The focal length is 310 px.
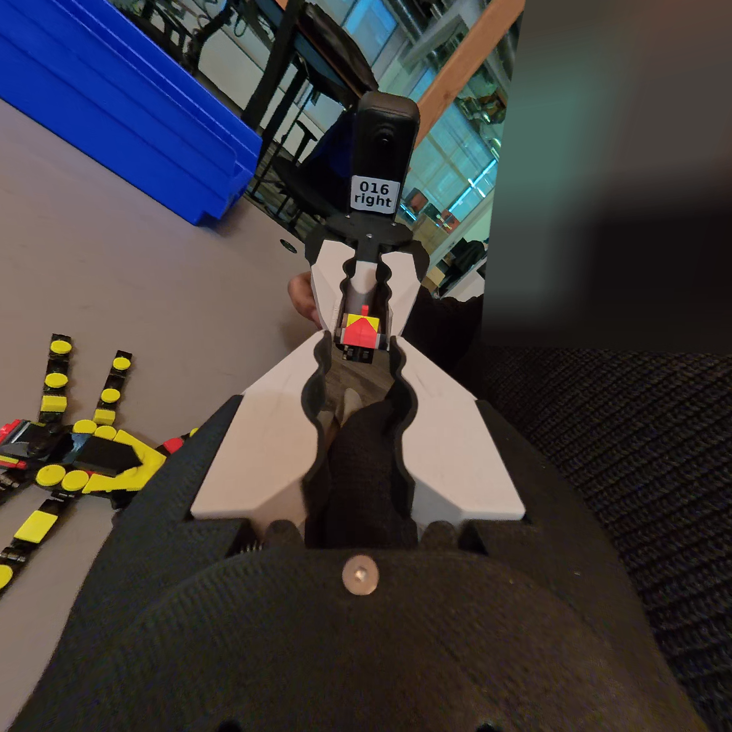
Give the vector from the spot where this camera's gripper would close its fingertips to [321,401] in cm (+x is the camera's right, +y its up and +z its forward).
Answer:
(-1.5, -2.6, -4.9)

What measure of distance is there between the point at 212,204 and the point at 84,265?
17.3 cm

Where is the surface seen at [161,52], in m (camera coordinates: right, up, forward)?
(-0.270, 0.413, 0.405)

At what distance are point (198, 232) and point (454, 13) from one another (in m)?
4.62

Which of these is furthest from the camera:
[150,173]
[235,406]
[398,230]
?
[150,173]

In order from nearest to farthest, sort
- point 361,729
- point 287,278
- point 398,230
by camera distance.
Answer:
point 361,729
point 398,230
point 287,278

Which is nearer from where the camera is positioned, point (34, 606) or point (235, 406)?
point (235, 406)

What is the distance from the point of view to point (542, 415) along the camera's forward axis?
0.20m

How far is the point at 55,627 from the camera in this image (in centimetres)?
11.1

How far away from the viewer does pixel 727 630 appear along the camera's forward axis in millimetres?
111

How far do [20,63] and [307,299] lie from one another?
33.4 cm

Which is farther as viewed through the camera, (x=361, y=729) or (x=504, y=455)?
(x=504, y=455)

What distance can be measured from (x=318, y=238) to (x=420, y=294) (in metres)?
0.19

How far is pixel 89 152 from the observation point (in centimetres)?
31.4

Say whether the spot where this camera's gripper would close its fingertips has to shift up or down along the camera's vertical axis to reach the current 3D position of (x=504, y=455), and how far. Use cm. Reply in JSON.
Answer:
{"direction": "down", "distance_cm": 3.7}

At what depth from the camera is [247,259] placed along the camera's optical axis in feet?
1.33

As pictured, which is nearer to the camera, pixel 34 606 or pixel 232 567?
pixel 232 567

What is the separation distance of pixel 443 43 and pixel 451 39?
0.24 metres

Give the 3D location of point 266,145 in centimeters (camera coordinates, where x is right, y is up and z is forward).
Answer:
(-70.1, 155.6, 216.7)

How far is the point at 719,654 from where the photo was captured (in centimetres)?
11.1

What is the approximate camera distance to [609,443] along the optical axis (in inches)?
6.74

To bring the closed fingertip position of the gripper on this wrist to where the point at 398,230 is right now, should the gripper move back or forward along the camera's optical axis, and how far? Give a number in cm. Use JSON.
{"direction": "forward", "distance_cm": 10.4}

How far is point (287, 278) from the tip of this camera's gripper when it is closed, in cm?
34.4

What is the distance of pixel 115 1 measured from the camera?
311.0cm

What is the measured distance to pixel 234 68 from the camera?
4268mm

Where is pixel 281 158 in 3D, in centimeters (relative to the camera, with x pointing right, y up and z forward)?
(-58.6, 143.4, 212.2)

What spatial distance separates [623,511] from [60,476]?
0.827 ft
